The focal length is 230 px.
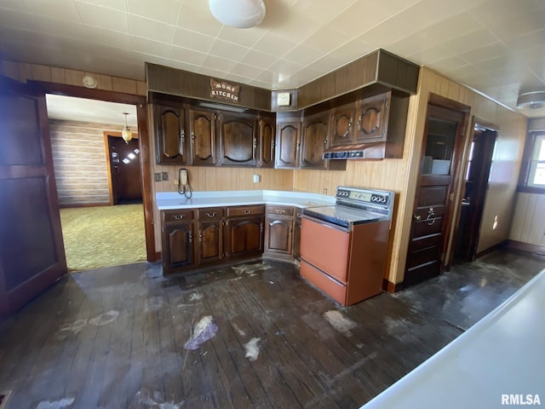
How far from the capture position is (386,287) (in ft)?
8.66

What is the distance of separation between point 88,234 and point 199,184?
105 inches

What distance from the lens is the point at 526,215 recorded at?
4129 mm

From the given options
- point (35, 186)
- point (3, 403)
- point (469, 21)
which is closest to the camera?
point (3, 403)

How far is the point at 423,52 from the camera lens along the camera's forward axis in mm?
1998

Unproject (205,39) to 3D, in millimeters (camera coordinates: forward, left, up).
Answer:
(1979, 574, 1415)

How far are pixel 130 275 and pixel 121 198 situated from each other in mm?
5752

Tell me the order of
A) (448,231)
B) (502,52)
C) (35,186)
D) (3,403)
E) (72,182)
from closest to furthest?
(3,403), (502,52), (35,186), (448,231), (72,182)

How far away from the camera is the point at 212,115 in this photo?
305cm

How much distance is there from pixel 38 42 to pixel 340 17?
261 cm

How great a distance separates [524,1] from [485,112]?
2.12m

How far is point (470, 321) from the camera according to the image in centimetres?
217

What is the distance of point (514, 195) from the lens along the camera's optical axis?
417 centimetres

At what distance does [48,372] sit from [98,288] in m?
1.13

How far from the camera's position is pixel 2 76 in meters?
2.00

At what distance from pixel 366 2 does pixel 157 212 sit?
3.12m

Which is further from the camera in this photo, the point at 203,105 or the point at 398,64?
the point at 203,105

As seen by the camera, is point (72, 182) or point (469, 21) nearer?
point (469, 21)

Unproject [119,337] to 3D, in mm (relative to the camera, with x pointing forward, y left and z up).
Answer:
(1858, 1233, -1075)

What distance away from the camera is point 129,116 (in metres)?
5.42

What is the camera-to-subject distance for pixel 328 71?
251cm

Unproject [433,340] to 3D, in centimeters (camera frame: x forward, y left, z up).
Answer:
(192, -134, -113)

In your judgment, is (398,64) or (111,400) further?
(398,64)
